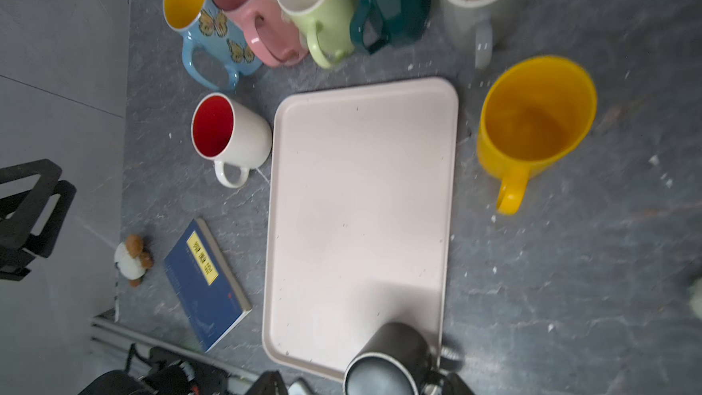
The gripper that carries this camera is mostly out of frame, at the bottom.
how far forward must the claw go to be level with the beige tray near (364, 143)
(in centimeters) Approximately 33 centimeters.
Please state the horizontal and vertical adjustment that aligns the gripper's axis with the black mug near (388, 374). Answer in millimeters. You'd move 24 millimeters to the right and 145 millimeters down.
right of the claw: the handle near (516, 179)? yes
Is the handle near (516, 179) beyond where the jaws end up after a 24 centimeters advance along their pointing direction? no
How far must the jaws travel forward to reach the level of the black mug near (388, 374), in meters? Still 0.11 meters.
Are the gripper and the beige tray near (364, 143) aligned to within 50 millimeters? yes
